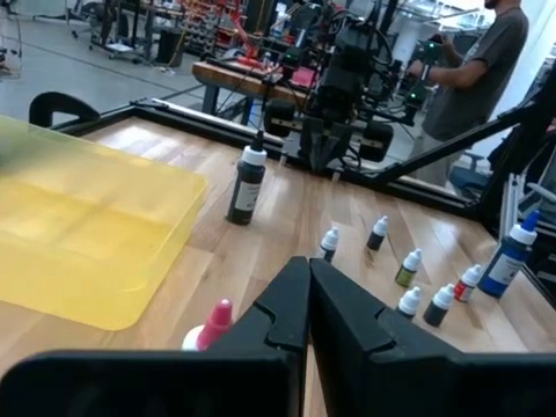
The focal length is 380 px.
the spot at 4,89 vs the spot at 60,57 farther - the spot at 60,57
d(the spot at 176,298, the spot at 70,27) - 5.5 metres
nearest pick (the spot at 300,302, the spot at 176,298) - the spot at 300,302
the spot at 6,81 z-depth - 3.0 metres
